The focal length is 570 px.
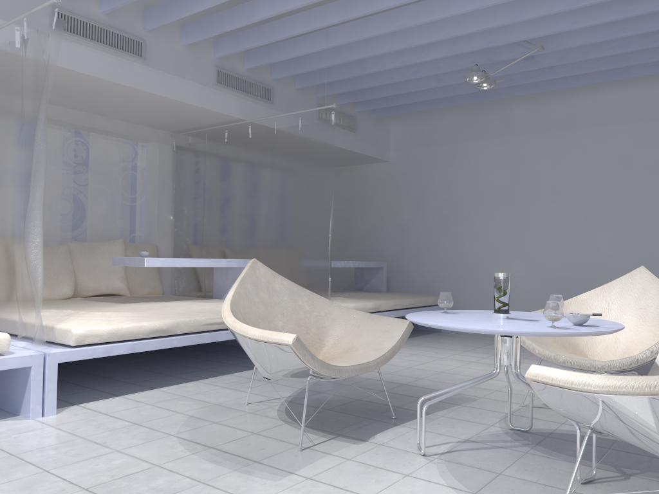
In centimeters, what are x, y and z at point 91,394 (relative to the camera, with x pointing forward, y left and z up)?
(311, 130, -80)

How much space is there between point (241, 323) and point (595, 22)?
335 cm

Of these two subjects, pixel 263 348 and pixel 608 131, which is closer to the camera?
pixel 263 348

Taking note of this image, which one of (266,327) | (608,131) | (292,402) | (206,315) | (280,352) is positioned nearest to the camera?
(280,352)

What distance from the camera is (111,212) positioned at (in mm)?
5385

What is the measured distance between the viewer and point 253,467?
6.78ft

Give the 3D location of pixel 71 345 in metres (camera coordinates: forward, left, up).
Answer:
(2.79, 1.26, -0.48)

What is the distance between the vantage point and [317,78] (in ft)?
18.0

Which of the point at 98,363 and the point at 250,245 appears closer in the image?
the point at 98,363

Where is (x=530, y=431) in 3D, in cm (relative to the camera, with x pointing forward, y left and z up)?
(258, -91, -83)

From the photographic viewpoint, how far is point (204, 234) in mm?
5337

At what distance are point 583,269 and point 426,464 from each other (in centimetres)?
425

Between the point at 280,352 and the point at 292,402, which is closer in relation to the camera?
the point at 280,352

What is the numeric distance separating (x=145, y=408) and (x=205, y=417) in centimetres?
36

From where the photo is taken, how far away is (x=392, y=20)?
4.19m

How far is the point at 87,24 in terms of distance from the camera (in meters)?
3.90

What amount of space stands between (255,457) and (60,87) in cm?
333

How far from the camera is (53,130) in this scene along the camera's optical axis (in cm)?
494

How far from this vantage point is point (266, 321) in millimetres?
2770

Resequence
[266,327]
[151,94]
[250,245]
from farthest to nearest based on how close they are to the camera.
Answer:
[250,245] → [151,94] → [266,327]

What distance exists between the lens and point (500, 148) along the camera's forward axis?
248 inches

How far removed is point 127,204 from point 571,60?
421cm

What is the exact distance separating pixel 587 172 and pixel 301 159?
9.97 ft
